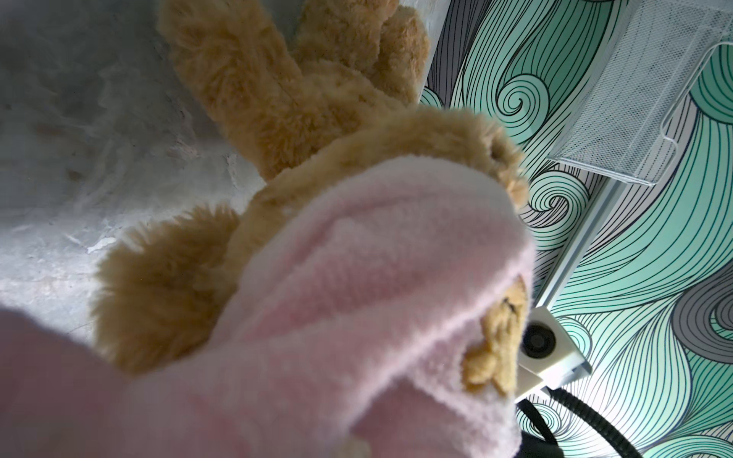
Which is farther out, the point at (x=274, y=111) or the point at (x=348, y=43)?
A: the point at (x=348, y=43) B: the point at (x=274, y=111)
A
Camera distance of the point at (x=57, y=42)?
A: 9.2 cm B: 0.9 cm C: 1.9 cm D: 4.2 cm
A
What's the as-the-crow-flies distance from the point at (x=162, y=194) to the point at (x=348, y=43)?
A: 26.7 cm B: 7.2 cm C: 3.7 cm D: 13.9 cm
D
